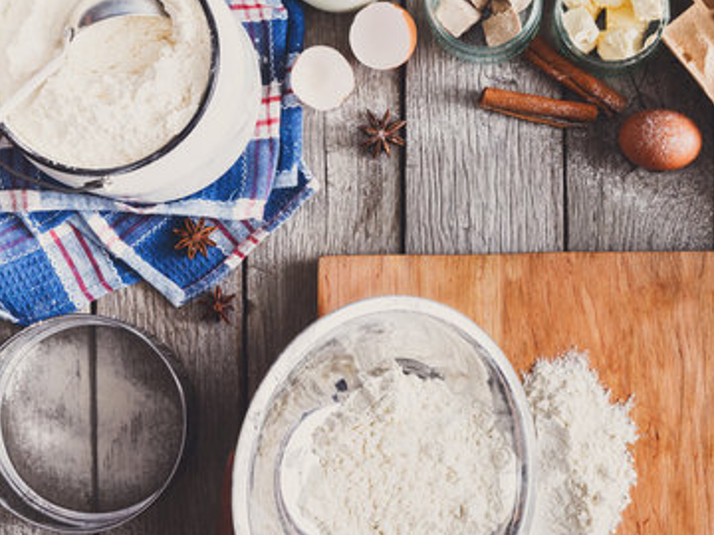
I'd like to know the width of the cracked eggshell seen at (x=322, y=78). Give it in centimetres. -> The cracked eggshell seen at (x=322, y=78): about 4.3 cm.
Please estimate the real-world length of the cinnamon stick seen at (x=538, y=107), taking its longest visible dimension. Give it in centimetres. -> 8.0 cm, roughly.
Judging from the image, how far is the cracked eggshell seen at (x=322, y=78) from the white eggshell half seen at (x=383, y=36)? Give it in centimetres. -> I get 5.1 cm.
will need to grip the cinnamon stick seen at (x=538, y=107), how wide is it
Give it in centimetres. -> Just about 1.8 cm.
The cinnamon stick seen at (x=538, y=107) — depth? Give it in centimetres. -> 74.4 cm from the camera.
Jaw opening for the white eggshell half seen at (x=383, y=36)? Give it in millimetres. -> roughly 46 mm
